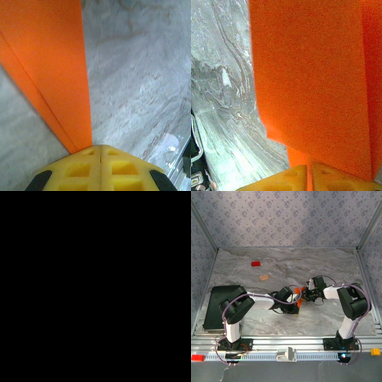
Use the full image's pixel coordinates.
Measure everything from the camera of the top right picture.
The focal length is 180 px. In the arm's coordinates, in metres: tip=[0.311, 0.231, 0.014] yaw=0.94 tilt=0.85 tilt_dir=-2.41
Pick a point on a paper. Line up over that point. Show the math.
Paper: pixel (312, 77)
Spot straight below the gripper: (316, 169)
Gap right in the image ≈ 0.002 m
Gap up in the image ≈ 0.050 m
Image right, in the arm's axes = (cos(yaw), sin(yaw)) = (cos(0.94), sin(0.94)) = (0.590, 0.808)
Image up, in the arm's axes = (-sin(yaw), cos(yaw)) = (-0.808, 0.590)
Move = gap right · image right + gap up · image up = 0.002 · (0.590, 0.808) + 0.050 · (-0.808, 0.590) = (-0.039, 0.031) m
Target = tip + move = (0.311, 0.231) + (-0.039, 0.031) = (0.272, 0.262) m
Distance to move = √((-0.039)² + 0.031²) = 0.050 m
Lined up already (within 0.02 m)? 0.050 ≥ 0.02, so no
